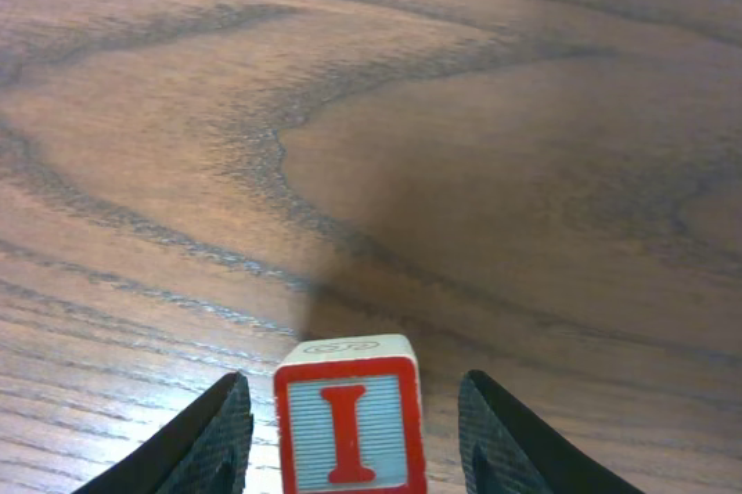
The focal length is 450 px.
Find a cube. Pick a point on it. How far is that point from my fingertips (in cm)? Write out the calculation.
Where the fingertips would meet: at (349, 407), depth ≈ 9.5 cm
Cube: at (346, 378), depth ≈ 8.3 cm
Ahead = object depth − fingertip depth = 8.3 − 9.5 = -1.2 cm
Right of the fingertips ≈ 0.0 cm
Down from the fingertips ≈ -1.0 cm
Distance = √(ahead² + right² + down²) = √((-1.2)² + 0.0² + (-1.0)²) = 1.6 cm
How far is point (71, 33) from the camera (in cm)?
13.1
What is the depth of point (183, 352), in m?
0.124
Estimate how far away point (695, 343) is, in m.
0.116
